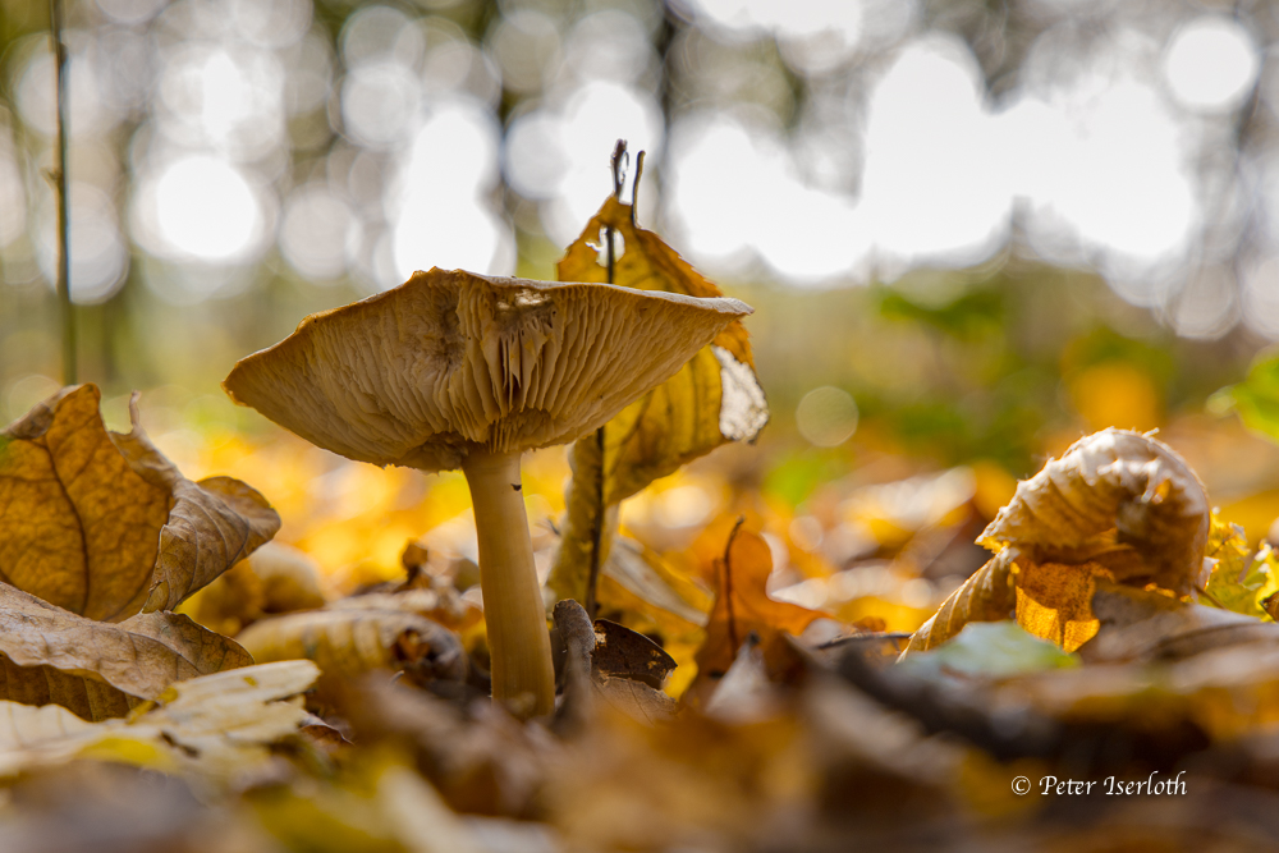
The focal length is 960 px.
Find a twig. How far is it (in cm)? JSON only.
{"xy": [601, 512], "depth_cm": 15.7}
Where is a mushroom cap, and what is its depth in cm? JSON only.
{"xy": [472, 365], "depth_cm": 11.4}
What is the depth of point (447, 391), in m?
0.116
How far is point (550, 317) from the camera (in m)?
0.113
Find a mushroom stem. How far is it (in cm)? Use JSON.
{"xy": [510, 587], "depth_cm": 12.7}
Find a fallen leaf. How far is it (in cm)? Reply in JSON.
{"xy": [660, 412], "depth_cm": 15.8}
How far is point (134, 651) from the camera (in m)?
0.114
